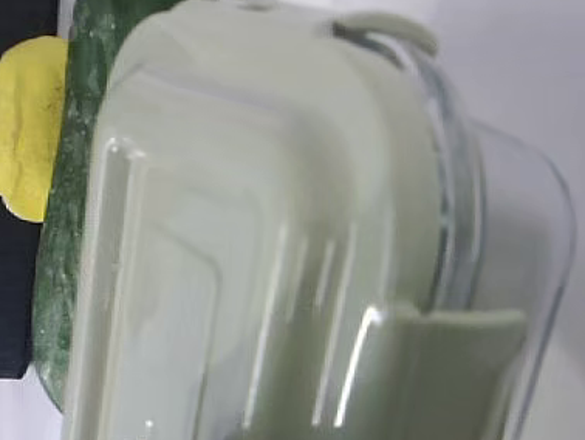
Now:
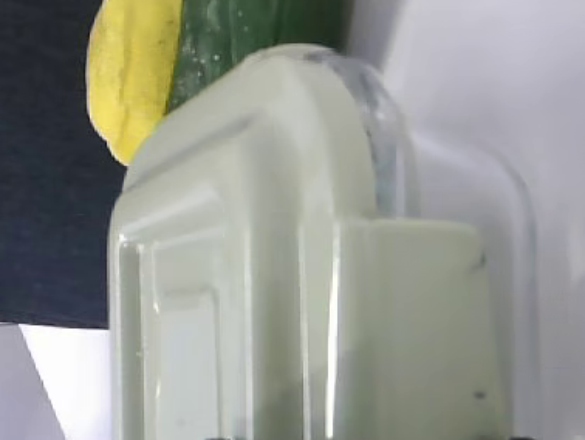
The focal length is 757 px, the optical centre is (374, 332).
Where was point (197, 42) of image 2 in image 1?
[80, 106]
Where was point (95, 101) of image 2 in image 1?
out of view
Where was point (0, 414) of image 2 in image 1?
out of view
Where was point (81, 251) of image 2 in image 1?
out of view
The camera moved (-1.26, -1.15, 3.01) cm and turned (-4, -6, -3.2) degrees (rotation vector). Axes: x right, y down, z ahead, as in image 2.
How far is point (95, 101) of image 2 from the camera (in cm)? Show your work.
Match in image 1: out of view, so can't triangulate
Estimated depth ≈ 26.6 cm
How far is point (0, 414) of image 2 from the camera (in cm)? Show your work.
Match in image 1: out of view, so can't triangulate
Estimated depth ≈ 130.0 cm
